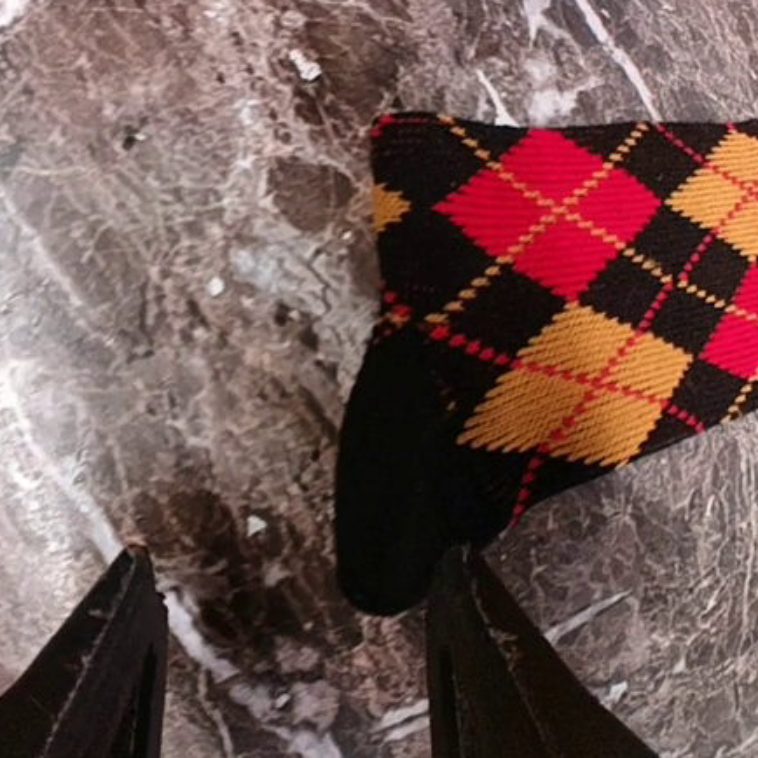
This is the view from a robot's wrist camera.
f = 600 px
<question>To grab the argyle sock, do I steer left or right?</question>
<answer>right</answer>
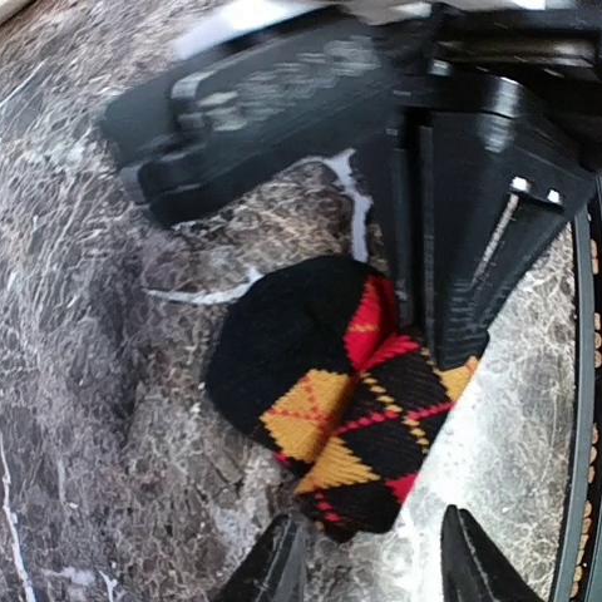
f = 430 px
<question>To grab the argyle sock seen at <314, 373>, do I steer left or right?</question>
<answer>left</answer>
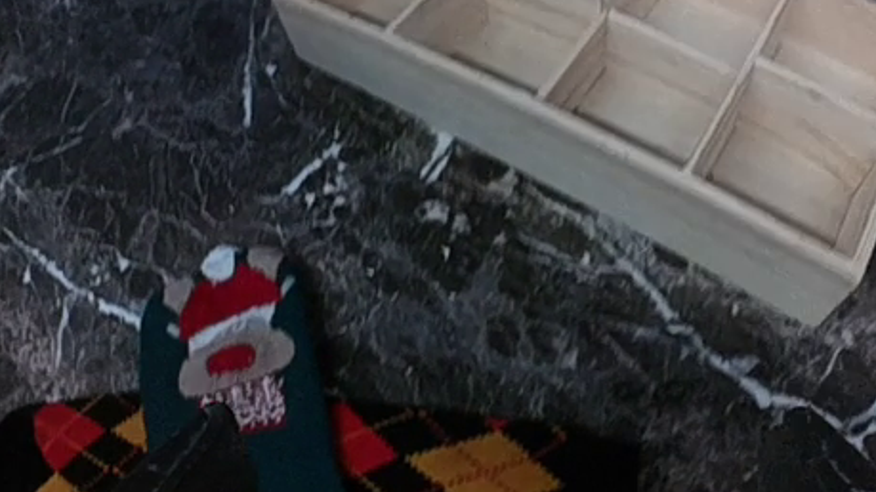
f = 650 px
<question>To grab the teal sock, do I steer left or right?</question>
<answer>left</answer>
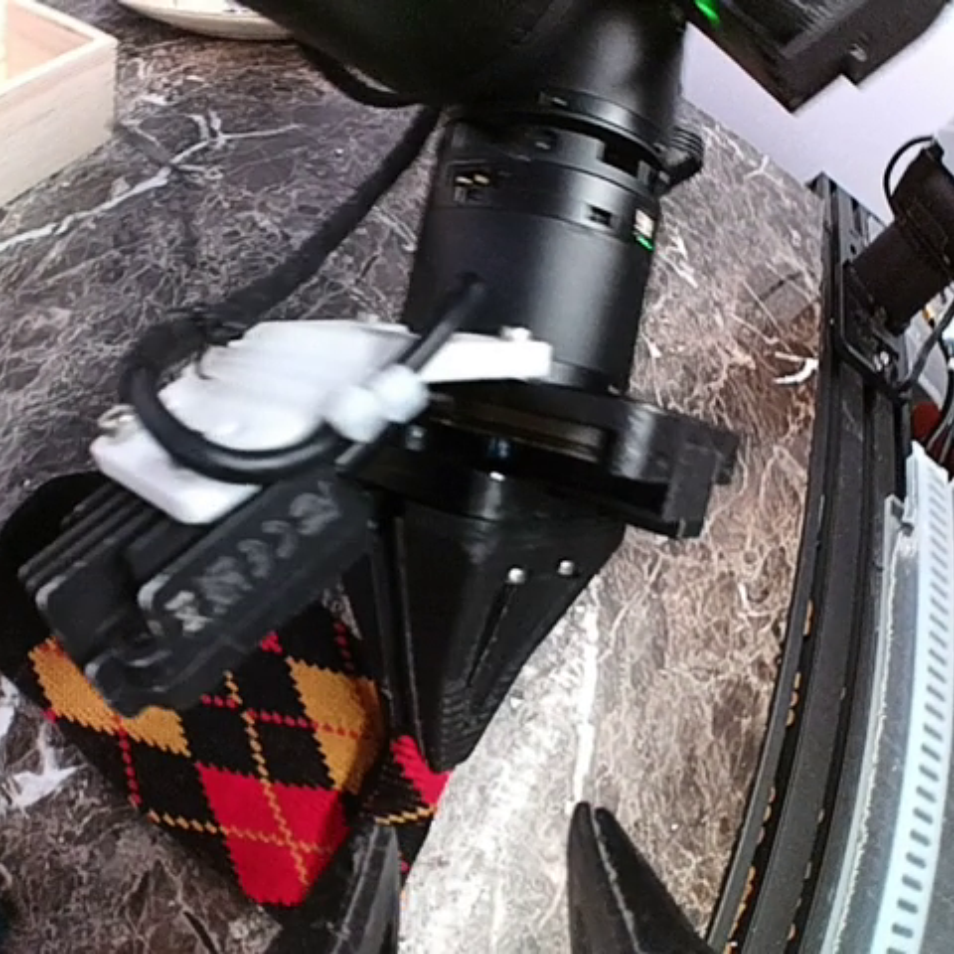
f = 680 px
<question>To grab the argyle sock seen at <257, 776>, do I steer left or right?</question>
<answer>left</answer>
